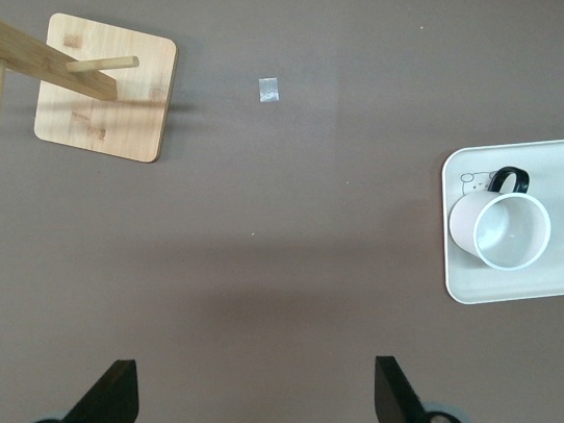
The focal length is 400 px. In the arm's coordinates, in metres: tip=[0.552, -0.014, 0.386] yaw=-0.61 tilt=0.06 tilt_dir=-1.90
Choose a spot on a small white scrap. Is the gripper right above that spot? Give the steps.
Small white scrap: at (267, 85)
Going straight down, the gripper lands at: (271, 218)
Gap right in the image ≈ -0.001 m
Gap up in the image ≈ 0.175 m
Image right, in the arm's axes = (cos(yaw), sin(yaw)) = (cos(-0.61), sin(-0.61)) = (0.820, -0.573)
Image up, in the arm's axes = (-sin(yaw), cos(yaw)) = (0.573, 0.820)
Move = gap right * image right + gap up * image up = -0.001 * (0.820, -0.573) + 0.175 * (0.573, 0.820) = (0.099, 0.144) m
Target = tip + move = (0.552, -0.014) + (0.099, 0.144) = (0.651, 0.130) m
Length of the move = sqrt(0.099^2 + 0.144^2) = 0.175 m
Lined up (within 0.02 m)? 0.175 >= 0.02, so no
